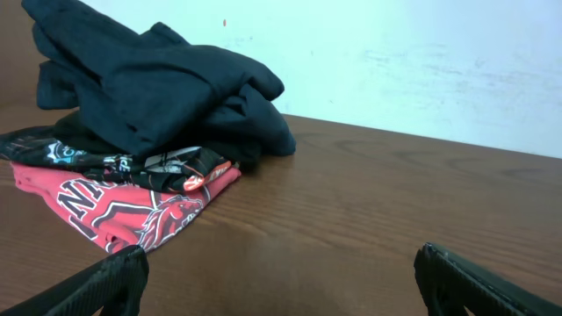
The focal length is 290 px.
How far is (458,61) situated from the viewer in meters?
0.526

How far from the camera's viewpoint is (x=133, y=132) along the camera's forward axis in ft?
0.874

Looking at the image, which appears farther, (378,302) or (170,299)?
(378,302)

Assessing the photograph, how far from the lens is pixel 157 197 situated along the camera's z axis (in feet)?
1.005

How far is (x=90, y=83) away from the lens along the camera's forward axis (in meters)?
0.284

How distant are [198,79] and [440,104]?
492 millimetres

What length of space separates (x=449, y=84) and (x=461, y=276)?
0.577 metres

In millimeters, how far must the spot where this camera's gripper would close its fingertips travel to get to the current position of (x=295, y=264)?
216

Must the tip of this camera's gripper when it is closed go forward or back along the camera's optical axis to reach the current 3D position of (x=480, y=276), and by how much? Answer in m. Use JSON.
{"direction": "back", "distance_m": 0.023}

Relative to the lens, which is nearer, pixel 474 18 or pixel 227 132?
pixel 227 132

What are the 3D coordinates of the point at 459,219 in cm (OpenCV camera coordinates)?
(24.3, 8.3, 39.0)

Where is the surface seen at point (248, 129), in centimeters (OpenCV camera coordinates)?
(-4.0, -3.5, 34.0)

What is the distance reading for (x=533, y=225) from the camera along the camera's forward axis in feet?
1.301

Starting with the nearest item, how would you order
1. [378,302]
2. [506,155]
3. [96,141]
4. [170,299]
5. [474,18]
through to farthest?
[170,299] < [378,302] < [96,141] < [474,18] < [506,155]

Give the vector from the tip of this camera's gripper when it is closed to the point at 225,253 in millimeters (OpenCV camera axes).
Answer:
(-60, 66, 205)

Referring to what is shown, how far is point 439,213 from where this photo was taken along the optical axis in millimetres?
394

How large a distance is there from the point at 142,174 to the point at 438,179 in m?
0.439

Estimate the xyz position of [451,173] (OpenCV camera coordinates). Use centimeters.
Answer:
(29.1, 2.5, 48.9)

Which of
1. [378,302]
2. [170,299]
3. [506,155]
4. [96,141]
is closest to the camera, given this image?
[170,299]

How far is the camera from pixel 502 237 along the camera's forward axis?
14.45 inches

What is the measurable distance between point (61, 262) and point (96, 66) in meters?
0.189

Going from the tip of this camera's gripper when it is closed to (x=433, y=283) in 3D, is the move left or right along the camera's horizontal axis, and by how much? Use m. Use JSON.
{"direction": "right", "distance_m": 0.046}

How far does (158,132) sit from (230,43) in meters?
0.372

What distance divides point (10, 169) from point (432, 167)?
0.633 meters

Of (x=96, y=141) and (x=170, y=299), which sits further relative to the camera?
(x=96, y=141)

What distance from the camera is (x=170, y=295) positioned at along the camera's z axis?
0.254 m

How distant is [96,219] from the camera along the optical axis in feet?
0.929
